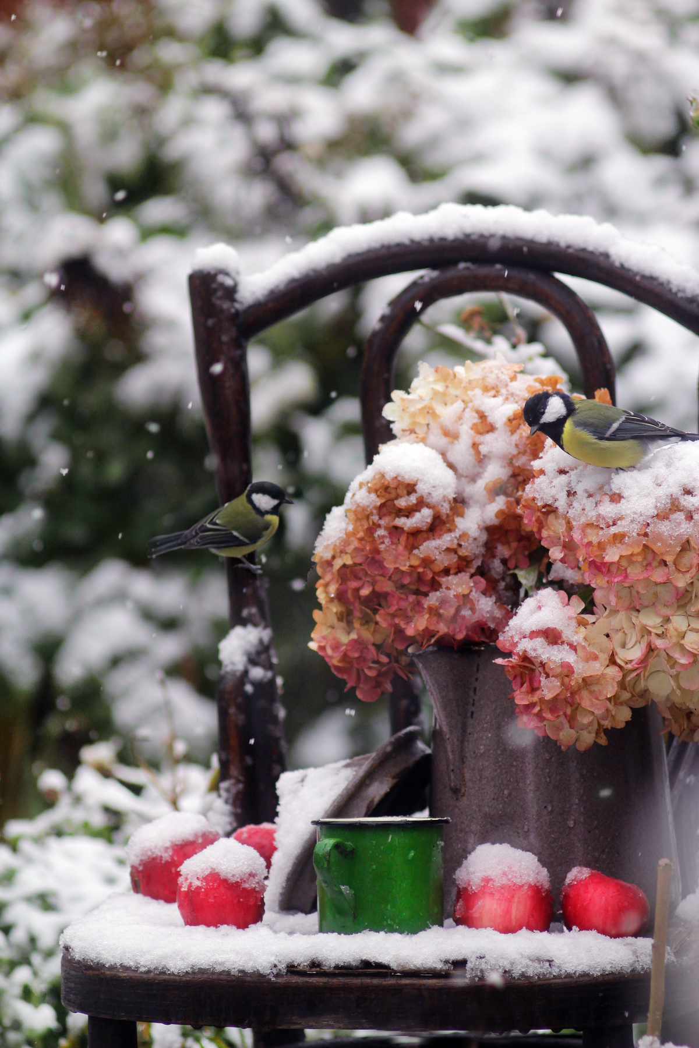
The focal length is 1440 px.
**Question:** how wide the yellow-breasted bird at (232, 525) is? [centimeters] Reply in plain English.
**Answer:** Around 5.5 centimeters, I'd say.

**Question:** Let's figure out how wide the green enamel mug is. [centimeters] Reply in plain English.
**Answer:** roughly 7.8 centimeters

**Question:** To grasp the snow-capped apple at (503, 891), what opening width is needed? [centimeters] Reply in plain English.
**Answer:** Something like 6.3 centimeters.

**Question:** Depth reading at the green enamel mug? [centimeters] Reply in plain English.
**Answer:** The green enamel mug sits about 88.8 centimeters away.

